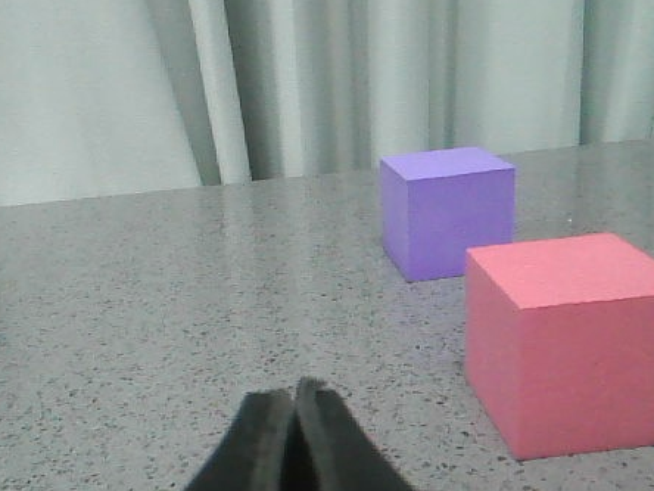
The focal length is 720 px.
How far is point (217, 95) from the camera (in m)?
0.627
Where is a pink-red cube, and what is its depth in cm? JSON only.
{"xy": [576, 341], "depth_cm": 23.7}
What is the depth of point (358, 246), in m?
0.467
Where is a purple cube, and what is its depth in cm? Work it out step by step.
Location: (445, 211)
Opposite edges: (381, 219), (515, 208)
Size in pixels = √((515 - 381)² + (219 - 208)²) = 134 px
True size ≈ 8.0 cm
Depth = focal length × true size / size in pixels = 720 × 8.0 / 134 = 43.0 cm
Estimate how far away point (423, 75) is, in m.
0.642
